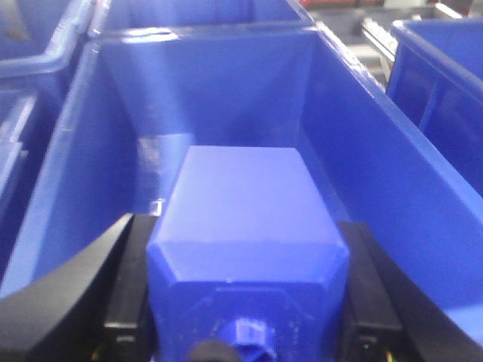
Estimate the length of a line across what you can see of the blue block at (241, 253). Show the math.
Real size ~ 4.0 cm
Endpoints: (148, 253), (347, 254)
Size in the image = sqrt((347 - 148)**2 + (254 - 253)**2) = 199 px
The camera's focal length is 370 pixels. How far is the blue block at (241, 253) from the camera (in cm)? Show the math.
Depth = focal length * real size / size in the image = 370 * 4.0 / 199 = 7.4 cm
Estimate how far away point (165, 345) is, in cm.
8.0
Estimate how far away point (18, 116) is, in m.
0.405
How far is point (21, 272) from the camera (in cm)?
25.0
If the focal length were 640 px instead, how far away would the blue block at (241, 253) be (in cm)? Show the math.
Depth = focal length * real size / size in the image = 640 * 4.0 / 199 = 12.9 cm
